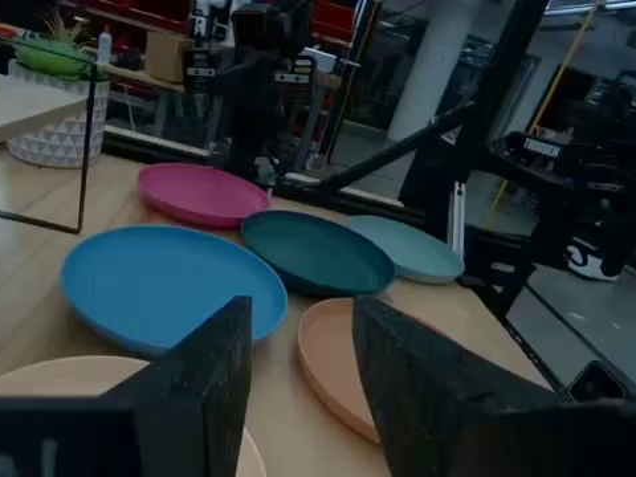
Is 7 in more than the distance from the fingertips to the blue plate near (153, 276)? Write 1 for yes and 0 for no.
0
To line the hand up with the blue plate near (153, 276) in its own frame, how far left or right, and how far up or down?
4.9 in left / 4.6 in down
